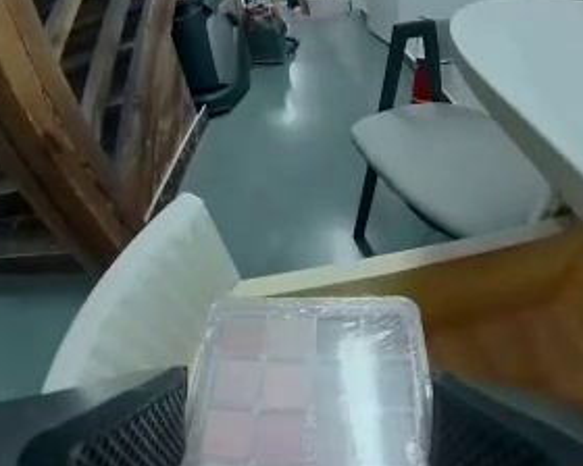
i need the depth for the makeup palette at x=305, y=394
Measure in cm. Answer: 9.6 cm
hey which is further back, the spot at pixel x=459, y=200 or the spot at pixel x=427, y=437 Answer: the spot at pixel x=459, y=200
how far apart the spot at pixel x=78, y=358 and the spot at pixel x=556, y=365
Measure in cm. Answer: 33.1 cm
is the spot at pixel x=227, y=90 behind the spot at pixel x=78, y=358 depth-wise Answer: yes
